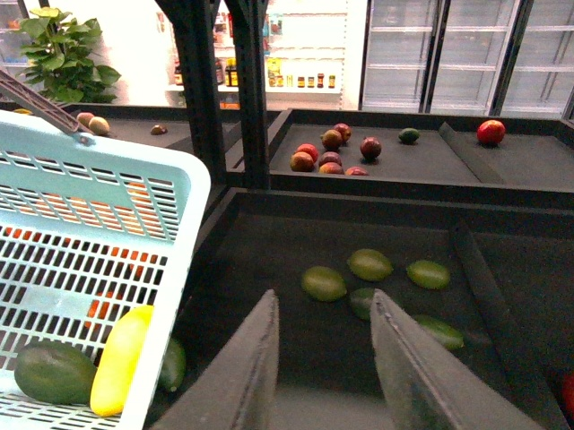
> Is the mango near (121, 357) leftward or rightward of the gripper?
Hmm, left.
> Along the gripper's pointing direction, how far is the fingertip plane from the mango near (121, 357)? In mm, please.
Estimated 176 mm.
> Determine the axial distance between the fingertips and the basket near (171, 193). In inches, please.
Looks like 11 in.
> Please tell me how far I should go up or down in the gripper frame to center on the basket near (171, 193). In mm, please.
It's 96 mm down.
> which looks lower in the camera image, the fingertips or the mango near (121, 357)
In the camera image, the mango near (121, 357) appears lower than the fingertips.
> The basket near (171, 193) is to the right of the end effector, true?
No.
